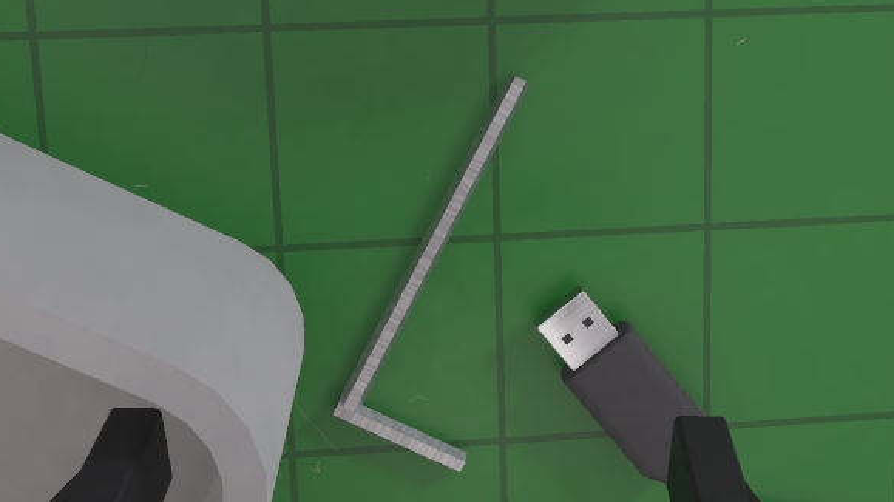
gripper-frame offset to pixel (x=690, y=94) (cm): right by 5.1, then up by 2.8, then forward by 7.0
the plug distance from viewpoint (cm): 19.8
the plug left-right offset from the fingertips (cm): right by 3.7
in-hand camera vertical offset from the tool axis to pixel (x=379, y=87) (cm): up by 3.2
